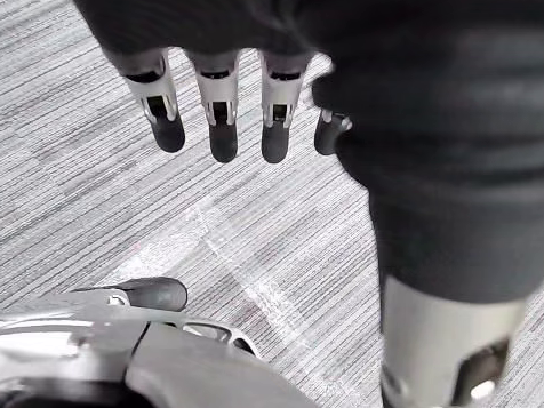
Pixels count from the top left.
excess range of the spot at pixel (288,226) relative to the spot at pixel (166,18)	57.6 centimetres
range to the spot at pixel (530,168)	4.7 centimetres
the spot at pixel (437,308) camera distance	6.1 centimetres
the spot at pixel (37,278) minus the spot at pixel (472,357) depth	47.5 centimetres
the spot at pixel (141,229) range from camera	58.8 centimetres
